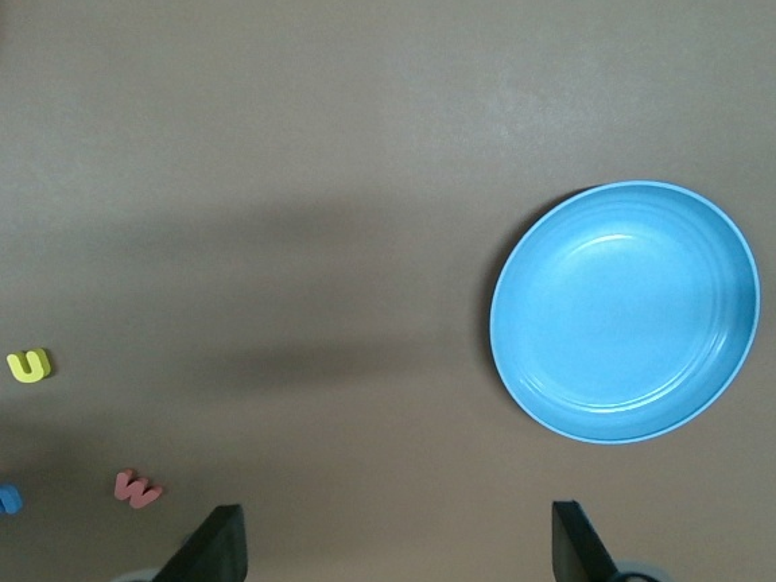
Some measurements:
If a banner gradually covered the image from the bottom up, which of the yellow-green u-shaped letter @ 31,365 or the pink zigzag letter @ 127,489 would be hidden first?
Answer: The pink zigzag letter
Viewed in portrait after a clockwise quarter-turn, does the pink zigzag letter @ 127,489 lie toward the bottom or top?
Answer: Top
To find the pink zigzag letter @ 127,489 in a copy of this photo flipped top-to-bottom, should you look on the right or left?
Answer: Left
